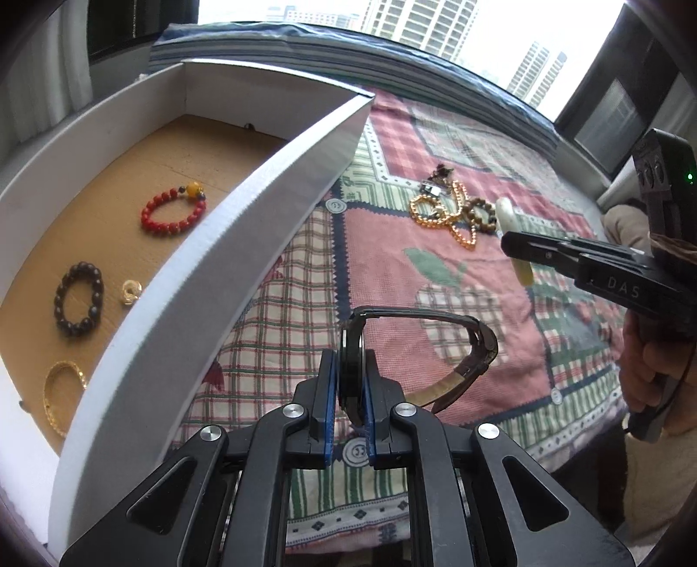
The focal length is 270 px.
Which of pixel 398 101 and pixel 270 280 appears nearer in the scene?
pixel 270 280

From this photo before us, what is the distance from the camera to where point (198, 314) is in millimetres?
126

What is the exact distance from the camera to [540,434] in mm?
198

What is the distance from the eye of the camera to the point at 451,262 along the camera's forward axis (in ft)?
0.94

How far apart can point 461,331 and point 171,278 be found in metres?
0.24

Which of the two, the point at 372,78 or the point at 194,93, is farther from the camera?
the point at 372,78

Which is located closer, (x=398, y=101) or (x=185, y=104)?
(x=185, y=104)

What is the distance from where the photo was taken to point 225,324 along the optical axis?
177 mm

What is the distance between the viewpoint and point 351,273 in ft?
0.80

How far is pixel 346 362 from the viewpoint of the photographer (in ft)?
0.34

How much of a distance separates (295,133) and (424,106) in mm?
399

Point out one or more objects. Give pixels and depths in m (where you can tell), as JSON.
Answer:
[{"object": "white box", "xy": [244, 244], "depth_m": 0.148}, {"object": "dark bead bracelet", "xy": [80, 305]}, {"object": "red bead bracelet", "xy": [174, 212]}, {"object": "patchwork quilt", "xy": [392, 279], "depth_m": 0.253}, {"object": "wristwatch", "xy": [475, 345], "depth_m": 0.126}, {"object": "gold bangle", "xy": [63, 391]}]

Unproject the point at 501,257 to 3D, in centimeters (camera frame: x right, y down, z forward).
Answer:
(20.3, -3.5, 31.8)

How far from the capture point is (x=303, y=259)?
9.22 inches

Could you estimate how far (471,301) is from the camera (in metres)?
0.27

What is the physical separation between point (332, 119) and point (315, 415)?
0.22 metres

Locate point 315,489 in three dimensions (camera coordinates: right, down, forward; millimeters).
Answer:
(-22, 135, 139)

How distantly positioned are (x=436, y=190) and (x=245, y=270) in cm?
28.2
